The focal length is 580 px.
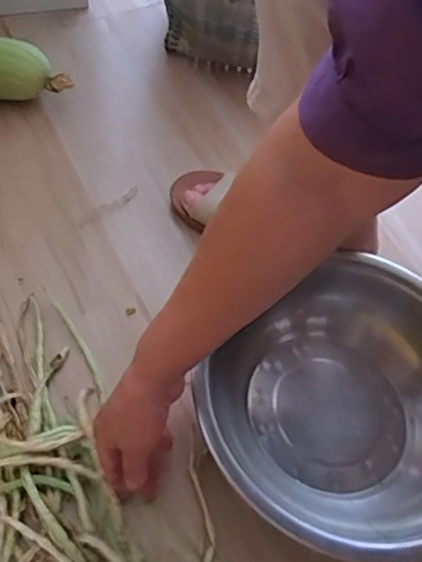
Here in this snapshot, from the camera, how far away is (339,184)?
0.375m

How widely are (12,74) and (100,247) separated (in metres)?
0.265

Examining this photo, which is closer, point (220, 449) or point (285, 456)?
point (220, 449)

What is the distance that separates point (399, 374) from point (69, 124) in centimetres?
50.7

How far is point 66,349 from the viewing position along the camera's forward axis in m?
0.609

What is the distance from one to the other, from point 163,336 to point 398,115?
241 millimetres

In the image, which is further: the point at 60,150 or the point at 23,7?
the point at 23,7

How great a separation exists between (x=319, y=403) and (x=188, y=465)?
0.153 meters

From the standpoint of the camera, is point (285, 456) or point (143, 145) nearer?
point (285, 456)

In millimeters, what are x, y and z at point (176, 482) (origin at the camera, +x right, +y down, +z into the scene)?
(-35, 183, 565)

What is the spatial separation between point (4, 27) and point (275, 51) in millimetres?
579

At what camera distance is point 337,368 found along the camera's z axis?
25.25 inches

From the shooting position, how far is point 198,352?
18.65 inches

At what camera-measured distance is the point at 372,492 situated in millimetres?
586

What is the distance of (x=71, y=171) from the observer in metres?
0.729

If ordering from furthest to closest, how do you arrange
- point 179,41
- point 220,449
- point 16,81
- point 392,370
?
point 179,41 → point 16,81 → point 392,370 → point 220,449

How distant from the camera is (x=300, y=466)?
60.2cm

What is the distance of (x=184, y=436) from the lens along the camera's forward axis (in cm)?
57.1

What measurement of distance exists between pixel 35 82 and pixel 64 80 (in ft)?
0.127

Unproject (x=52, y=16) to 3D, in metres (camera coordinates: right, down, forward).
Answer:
(-0.254, -0.425, 0.875)

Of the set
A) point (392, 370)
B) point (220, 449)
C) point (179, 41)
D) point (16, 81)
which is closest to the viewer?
point (220, 449)

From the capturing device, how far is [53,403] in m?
0.594

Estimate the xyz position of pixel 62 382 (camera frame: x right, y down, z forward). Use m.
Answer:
(-0.154, 0.102, 0.602)
